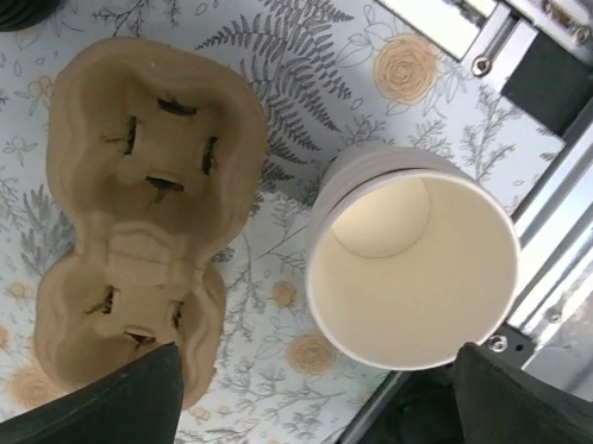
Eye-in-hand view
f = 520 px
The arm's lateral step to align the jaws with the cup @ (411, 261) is 5 cm to the right.
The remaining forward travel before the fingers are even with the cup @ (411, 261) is 13 cm.
